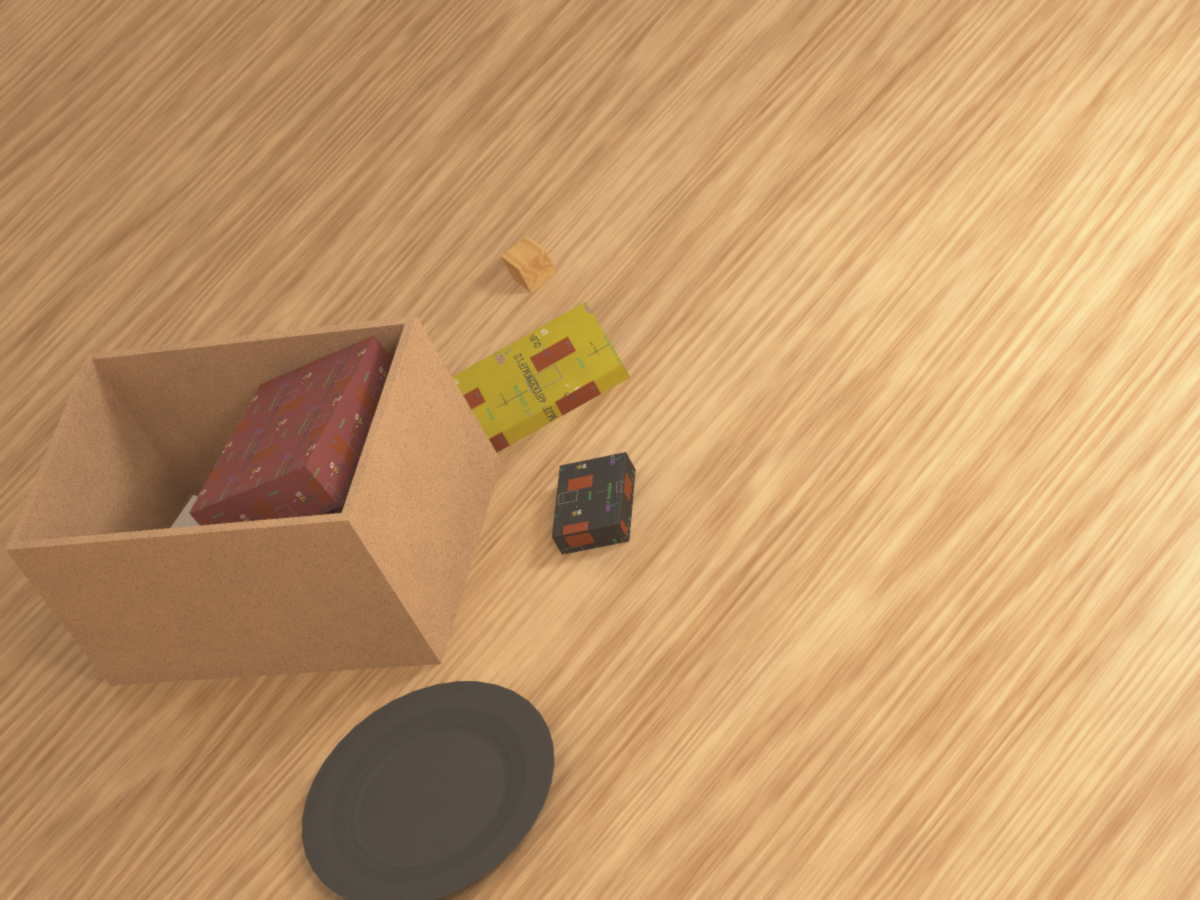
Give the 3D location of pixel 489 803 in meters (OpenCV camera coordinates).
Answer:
(-0.102, 0.327, 2.928)

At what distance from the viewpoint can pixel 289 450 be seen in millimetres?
3013

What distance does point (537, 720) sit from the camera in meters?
2.961

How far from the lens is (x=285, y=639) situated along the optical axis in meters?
3.101

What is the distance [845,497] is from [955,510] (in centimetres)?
11.7

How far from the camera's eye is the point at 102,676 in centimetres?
324.5

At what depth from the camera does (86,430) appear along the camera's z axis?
10.548 ft

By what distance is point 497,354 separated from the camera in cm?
332.0

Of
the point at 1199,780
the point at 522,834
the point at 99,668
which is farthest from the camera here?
the point at 99,668

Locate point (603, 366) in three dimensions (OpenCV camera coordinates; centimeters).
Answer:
(0.4, -8.6, 324.7)

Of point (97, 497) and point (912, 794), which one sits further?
point (97, 497)

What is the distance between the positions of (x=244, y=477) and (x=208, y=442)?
0.927 ft

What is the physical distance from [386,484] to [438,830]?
33.2cm

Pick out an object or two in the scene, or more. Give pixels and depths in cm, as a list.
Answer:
- plate (428, 793): 296.5 cm

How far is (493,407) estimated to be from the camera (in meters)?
3.267

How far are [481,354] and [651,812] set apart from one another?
27.02 inches

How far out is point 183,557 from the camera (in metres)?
3.031

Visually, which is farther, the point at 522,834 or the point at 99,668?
the point at 99,668
